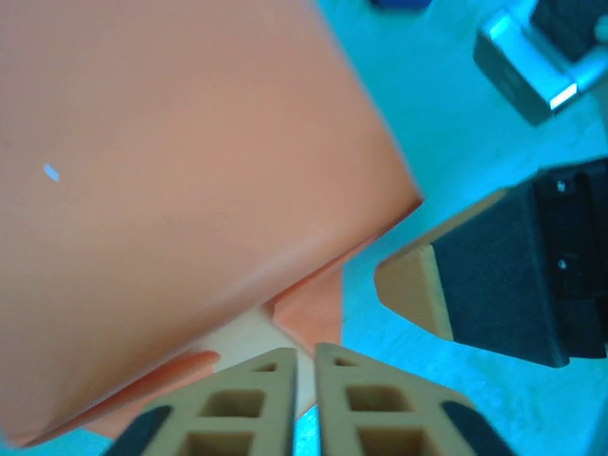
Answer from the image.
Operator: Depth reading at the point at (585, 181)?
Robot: ~11.1 cm
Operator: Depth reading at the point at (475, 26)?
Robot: ~34.4 cm
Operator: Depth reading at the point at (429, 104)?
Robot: ~28.4 cm
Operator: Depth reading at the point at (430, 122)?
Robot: ~27.9 cm
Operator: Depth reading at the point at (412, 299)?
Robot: ~14.2 cm
